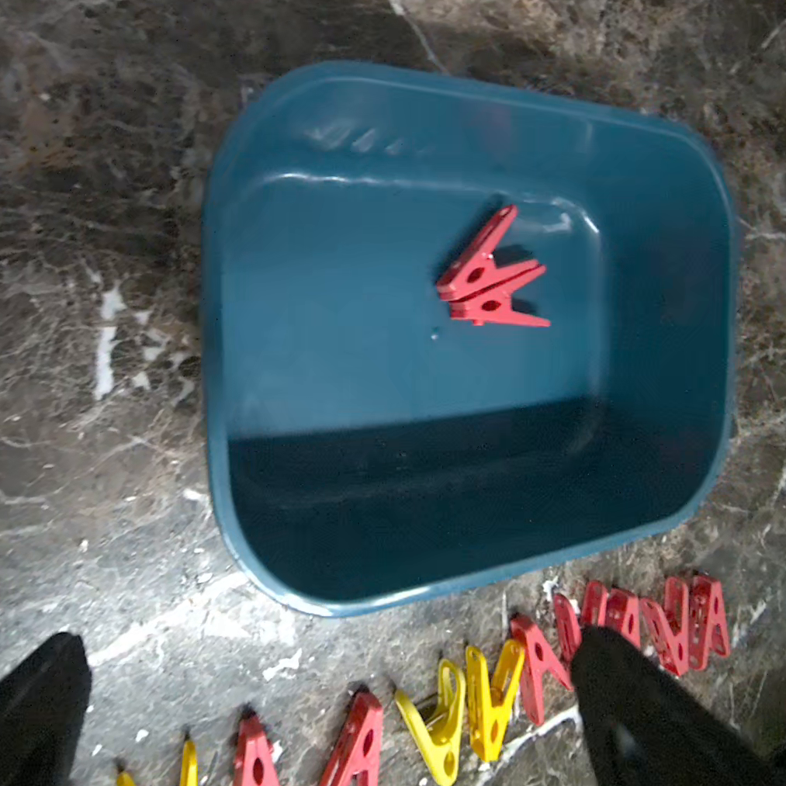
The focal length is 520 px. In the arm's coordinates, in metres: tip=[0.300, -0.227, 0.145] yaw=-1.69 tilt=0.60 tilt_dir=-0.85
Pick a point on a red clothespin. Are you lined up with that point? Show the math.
Red clothespin: pixel (355, 755)
Where the gripper would land, going straight down: (234, 534)
Gap right in the picture ≈ 0.069 m
Gap up in the picture ≈ -0.124 m
Picture right, in the arm's axes = (cos(yaw), sin(yaw)) = (cos(-1.69), sin(-1.69)) = (-0.119, -0.993)
Picture up, in the arm's axes = (-sin(yaw), cos(yaw)) = (0.993, -0.119)
Move = gap right * picture right + gap up * picture up = 0.069 * (-0.119, -0.993) + (-0.124) * (0.993, -0.119) = (-0.131, -0.054) m
New position = tip + move = (0.300, -0.227) + (-0.131, -0.054) = (0.169, -0.281) m
Distance to move = sqrt((-0.131)^2 + (-0.054)^2) = 0.142 m
Lined up (within 0.02 m)? 0.142 >= 0.02, so no
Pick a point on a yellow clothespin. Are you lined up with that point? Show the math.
Yellow clothespin: pixel (438, 732)
Where the gripper would land, going straight down: (234, 534)
Gap right in the picture ≈ 0.117 m
Gap up in the picture ≈ -0.130 m
Picture right, in the arm's axes = (cos(yaw), sin(yaw)) = (cos(-1.69), sin(-1.69)) = (-0.119, -0.993)
Picture up, in the arm's axes = (-sin(yaw), cos(yaw)) = (0.993, -0.119)
Move = gap right * picture right + gap up * picture up = 0.117 * (-0.119, -0.993) + (-0.130) * (0.993, -0.119) = (-0.143, -0.101) m
New position = tip + move = (0.300, -0.227) + (-0.143, -0.101) = (0.157, -0.328) m
Distance to move = sqrt((-0.143)^2 + (-0.101)^2) = 0.175 m
Lined up (within 0.02 m)? 0.175 >= 0.02, so no
